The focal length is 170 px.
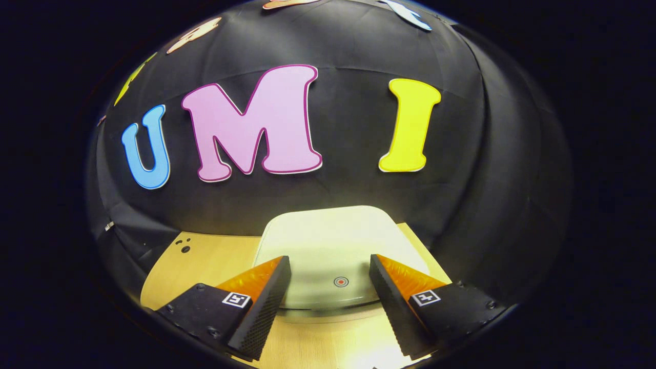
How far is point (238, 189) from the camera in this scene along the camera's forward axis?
420 mm

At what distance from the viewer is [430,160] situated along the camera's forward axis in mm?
428

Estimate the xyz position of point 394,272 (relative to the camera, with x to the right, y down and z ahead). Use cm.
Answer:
(5.2, 7.4, 10.7)

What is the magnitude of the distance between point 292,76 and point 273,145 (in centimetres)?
18.8

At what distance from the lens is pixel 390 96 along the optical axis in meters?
0.31

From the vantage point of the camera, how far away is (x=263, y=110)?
30.6cm

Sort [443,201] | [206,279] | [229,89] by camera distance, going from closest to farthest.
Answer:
1. [229,89]
2. [206,279]
3. [443,201]

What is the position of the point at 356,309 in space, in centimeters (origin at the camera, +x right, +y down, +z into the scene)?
(2.8, 13.3, 11.9)

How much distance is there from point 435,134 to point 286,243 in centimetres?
48.1

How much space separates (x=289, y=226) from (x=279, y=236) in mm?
29

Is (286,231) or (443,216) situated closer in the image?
(286,231)

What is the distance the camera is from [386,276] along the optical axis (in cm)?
10.3

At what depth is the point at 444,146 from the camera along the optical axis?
0.40m

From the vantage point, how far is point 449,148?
0.41 m

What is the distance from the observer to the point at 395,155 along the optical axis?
1.342ft

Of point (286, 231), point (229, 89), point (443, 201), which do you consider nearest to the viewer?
point (286, 231)

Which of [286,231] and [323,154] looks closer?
[286,231]

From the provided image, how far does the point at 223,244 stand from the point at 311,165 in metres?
0.54

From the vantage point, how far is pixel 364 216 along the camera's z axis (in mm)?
271

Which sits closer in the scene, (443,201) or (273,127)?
(273,127)

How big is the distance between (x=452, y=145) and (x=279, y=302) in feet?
1.94

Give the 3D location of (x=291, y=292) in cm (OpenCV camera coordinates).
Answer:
(-3.5, 11.2, 12.8)

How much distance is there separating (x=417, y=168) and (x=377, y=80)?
0.31m
